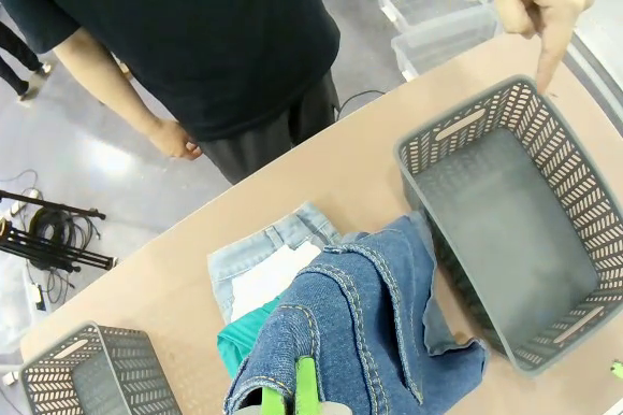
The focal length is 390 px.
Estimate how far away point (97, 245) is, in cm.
179.5
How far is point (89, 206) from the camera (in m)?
1.857
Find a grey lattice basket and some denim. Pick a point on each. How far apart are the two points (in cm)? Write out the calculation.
Grey lattice basket: pixel (519, 204), depth ~ 47.1 cm
Denim: pixel (306, 225), depth ~ 52.9 cm
Difference in the image plane ~ 30.2 cm
Depth difference = 52.9 - 47.1 = 5.8 cm
Straight-line distance = sqrt(difference in the image plane**2 + depth difference**2) = sqrt(30.2**2 + 5.8**2) = 30.8 cm
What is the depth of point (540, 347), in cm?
38.3
